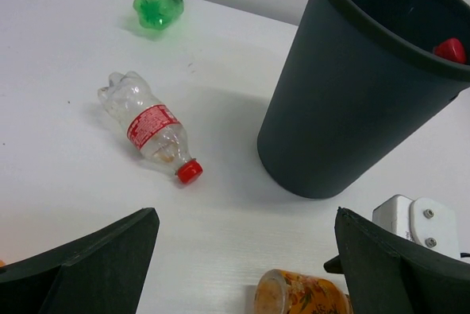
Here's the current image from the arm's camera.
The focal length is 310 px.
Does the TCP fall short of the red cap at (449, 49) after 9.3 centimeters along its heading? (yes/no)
yes
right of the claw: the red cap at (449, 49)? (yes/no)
yes
